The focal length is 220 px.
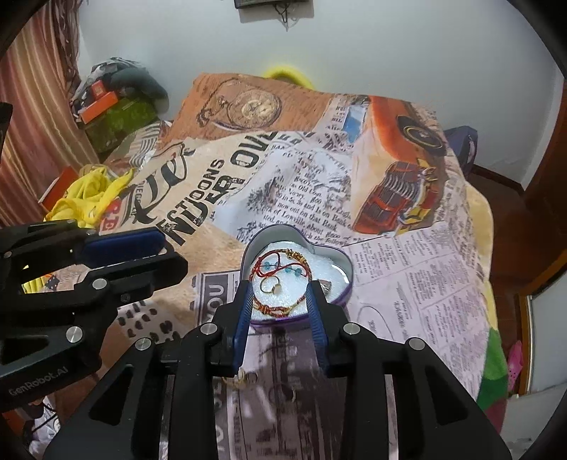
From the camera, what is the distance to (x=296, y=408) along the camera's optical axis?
0.126 metres

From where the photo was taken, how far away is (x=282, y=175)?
10.23 inches

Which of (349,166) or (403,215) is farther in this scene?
(349,166)

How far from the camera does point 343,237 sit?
23.2cm

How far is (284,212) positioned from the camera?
0.813ft

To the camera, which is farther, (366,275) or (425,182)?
(425,182)

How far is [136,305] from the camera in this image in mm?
175

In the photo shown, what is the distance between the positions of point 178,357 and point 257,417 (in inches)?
4.47

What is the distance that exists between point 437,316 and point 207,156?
35.6cm

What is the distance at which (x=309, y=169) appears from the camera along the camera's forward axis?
0.271 meters

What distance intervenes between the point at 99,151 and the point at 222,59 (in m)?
1.135

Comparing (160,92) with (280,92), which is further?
(160,92)

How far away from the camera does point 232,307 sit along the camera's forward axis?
3.68 inches

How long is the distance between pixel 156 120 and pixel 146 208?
5.337 feet

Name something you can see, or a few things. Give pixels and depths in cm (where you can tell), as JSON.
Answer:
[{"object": "gold ring", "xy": [271, 285]}, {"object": "red cord bracelet", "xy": [279, 266]}, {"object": "printed blanket", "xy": [248, 170], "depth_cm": 28.1}]

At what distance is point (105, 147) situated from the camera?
1143 millimetres

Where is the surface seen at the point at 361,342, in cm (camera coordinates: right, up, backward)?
(3.0, -3.9, -6.7)

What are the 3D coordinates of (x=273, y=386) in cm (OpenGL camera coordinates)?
(-0.2, -11.9, -14.1)
